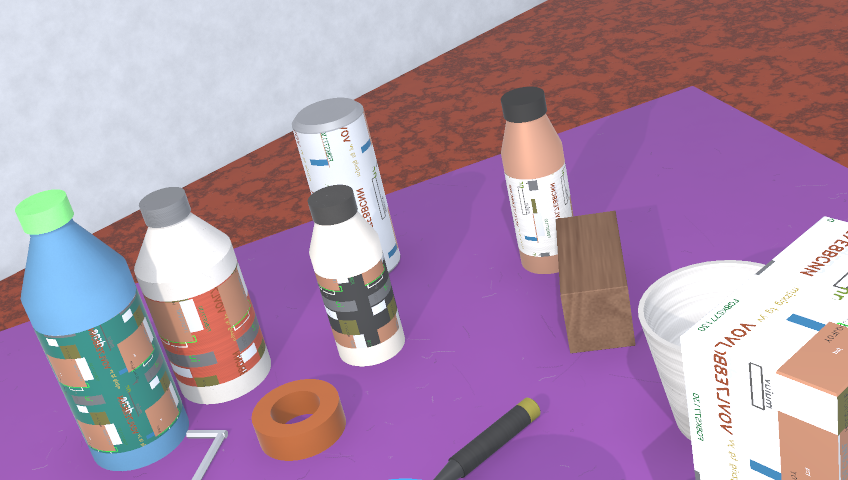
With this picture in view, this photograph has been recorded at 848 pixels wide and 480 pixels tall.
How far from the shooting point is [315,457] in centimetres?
67.7

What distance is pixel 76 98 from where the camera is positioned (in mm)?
2875

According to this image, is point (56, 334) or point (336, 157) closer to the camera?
point (56, 334)

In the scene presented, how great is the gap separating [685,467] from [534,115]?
260 mm

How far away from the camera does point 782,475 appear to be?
0.429 m

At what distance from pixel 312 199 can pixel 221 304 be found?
0.296ft

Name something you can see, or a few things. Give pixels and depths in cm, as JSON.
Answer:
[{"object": "block", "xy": [593, 283], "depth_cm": 69.4}]

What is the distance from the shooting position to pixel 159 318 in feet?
2.361

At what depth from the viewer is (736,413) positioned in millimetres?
431

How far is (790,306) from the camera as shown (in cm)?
43.5

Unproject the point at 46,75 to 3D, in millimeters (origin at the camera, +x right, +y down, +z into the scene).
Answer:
(-957, -417, 2808)

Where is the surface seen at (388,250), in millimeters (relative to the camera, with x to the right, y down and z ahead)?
(-27, 8, 834)

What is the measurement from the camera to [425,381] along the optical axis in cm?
72.0

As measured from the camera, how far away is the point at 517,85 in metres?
3.287

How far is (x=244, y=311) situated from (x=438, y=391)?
140 millimetres

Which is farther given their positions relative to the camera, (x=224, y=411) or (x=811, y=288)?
(x=224, y=411)

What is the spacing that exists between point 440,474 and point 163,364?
199 mm

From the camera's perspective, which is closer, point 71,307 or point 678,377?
point 678,377
